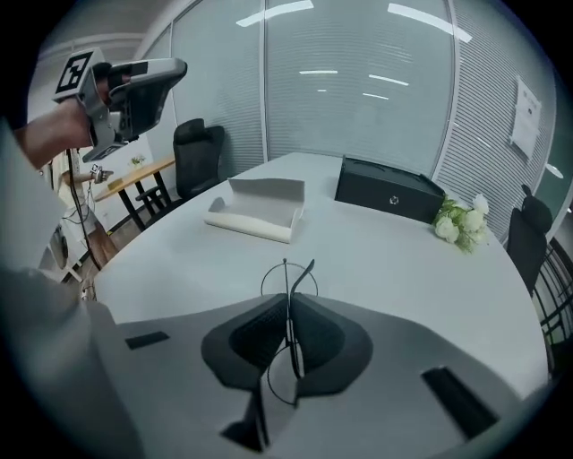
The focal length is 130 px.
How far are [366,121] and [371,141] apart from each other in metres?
0.112

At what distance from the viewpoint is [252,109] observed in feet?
2.356

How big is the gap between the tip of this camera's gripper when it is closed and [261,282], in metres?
0.063

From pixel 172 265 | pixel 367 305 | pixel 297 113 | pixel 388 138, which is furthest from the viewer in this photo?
pixel 297 113

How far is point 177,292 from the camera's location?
5.49 inches

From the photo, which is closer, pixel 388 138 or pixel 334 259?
pixel 334 259

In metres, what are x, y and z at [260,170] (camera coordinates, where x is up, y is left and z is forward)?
(0.216, 0.111, 0.479)

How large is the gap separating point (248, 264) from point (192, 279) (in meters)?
0.083

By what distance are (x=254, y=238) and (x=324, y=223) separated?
129 mm

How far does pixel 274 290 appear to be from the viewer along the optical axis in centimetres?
15.5

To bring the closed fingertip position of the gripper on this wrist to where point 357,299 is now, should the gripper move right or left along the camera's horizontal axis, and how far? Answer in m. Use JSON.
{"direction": "right", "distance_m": 0.088}

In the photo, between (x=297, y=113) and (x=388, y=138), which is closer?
(x=388, y=138)

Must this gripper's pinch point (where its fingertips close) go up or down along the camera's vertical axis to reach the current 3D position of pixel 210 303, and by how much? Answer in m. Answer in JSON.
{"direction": "down", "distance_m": 0.036}

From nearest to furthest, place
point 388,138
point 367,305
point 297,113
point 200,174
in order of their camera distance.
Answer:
point 367,305 → point 388,138 → point 297,113 → point 200,174

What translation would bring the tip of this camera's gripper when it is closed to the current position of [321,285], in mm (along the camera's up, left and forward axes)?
(-17, -46, 51)

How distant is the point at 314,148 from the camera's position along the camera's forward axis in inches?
30.19

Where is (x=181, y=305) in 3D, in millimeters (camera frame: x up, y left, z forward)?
(-95, 135, 128)

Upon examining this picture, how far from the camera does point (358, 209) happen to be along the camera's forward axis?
0.288m

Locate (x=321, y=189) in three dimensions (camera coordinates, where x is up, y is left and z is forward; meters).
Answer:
(0.107, -0.089, 0.361)

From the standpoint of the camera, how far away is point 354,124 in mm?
593

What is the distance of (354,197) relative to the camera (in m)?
0.290

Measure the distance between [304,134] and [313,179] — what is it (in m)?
0.527

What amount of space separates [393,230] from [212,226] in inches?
14.03

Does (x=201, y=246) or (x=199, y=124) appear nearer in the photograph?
(x=201, y=246)

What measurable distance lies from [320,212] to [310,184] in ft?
0.487

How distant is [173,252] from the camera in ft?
0.621

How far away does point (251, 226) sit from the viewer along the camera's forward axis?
0.709ft
